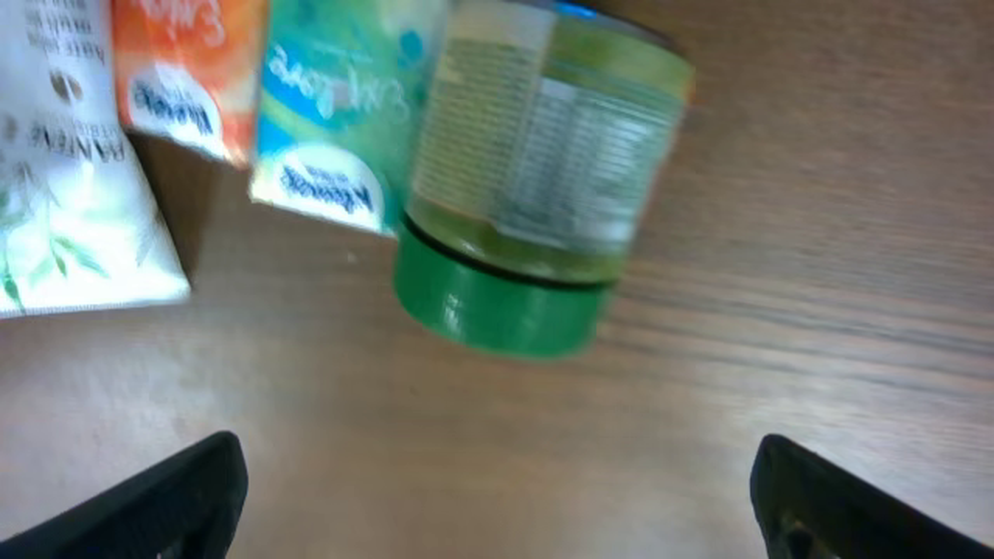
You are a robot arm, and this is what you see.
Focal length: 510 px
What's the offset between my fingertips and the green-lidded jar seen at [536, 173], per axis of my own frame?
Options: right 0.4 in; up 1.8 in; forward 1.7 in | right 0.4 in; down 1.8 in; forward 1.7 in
right 0.4 in; up 1.8 in; forward 1.7 in
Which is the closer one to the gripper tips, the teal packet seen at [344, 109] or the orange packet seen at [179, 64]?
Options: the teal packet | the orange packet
the teal packet
